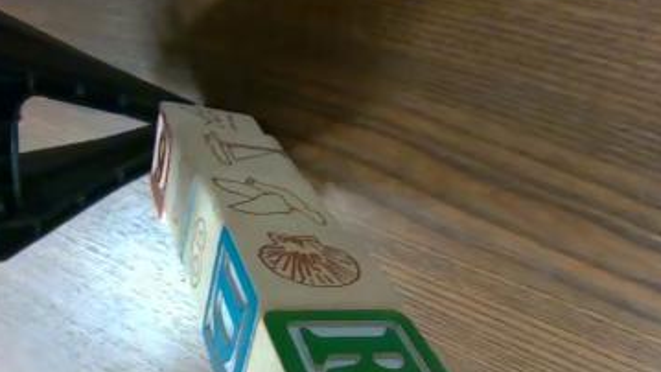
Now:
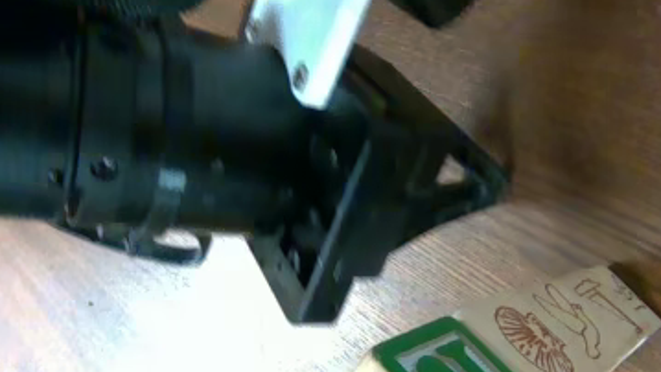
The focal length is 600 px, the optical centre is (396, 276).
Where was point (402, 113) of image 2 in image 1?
moved
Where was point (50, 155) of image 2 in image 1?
out of view
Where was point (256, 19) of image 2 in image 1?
out of view
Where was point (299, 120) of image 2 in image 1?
out of view
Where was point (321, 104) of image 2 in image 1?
out of view
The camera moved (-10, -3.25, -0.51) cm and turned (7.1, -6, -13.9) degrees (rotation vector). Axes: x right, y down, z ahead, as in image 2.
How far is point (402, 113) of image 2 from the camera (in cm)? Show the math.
Match in image 1: it moved, so can't triangulate
Depth by eye ~ 15.9 cm
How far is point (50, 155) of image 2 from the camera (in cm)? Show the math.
Match in image 1: out of view, so can't triangulate
Depth by eye ~ 13.2 cm
